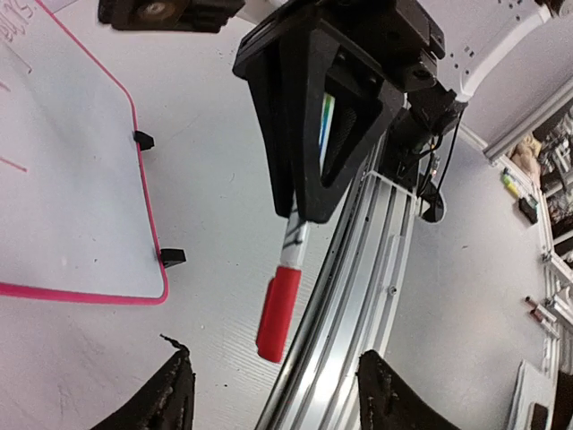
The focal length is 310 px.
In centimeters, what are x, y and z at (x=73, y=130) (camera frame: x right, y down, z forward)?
(-17.6, -6.8, 21.6)

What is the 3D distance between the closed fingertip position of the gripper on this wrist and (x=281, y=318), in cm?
3.2

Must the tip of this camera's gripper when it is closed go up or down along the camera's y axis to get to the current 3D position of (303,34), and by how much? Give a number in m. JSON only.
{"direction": "up", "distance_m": 0.119}

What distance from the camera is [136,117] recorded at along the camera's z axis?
380 millimetres

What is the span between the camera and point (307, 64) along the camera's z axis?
0.347ft

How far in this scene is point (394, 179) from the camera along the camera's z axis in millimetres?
457

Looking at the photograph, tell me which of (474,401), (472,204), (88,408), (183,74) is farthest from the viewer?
(472,204)

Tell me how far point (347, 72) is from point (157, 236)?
273mm

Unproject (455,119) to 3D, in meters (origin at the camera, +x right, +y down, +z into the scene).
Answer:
(0.268, -0.137, 0.398)

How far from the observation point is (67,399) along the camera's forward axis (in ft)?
0.69

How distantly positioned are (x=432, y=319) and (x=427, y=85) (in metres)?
0.35

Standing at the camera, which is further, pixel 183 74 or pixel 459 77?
pixel 183 74

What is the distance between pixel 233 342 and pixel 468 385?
346 millimetres

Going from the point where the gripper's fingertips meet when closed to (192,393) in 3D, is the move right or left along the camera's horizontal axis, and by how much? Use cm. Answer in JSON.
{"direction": "left", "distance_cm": 3.0}

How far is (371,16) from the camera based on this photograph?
0.335 ft

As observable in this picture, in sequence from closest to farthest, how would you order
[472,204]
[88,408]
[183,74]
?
[88,408]
[183,74]
[472,204]

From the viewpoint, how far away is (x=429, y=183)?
485mm

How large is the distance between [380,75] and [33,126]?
8.97 inches

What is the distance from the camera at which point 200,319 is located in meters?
0.29

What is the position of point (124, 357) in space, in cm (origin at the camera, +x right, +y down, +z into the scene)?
(-15.3, 14.7, 25.2)

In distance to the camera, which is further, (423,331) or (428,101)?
(428,101)

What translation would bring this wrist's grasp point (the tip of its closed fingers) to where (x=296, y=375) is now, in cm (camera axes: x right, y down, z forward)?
(1.8, 12.3, 19.6)

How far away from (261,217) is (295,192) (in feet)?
0.82

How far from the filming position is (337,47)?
10.9 centimetres

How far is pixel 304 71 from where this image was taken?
0.11 m

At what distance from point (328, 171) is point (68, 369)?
30.5 centimetres

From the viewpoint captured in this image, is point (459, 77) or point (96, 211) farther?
point (459, 77)
